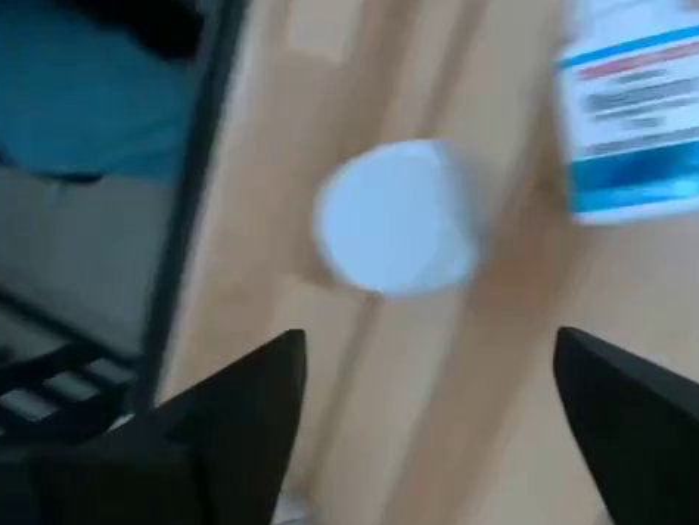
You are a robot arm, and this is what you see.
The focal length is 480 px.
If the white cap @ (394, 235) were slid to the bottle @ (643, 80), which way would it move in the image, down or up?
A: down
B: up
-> B
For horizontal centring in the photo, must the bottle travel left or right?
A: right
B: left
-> B
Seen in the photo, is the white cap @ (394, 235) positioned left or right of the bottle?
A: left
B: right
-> A
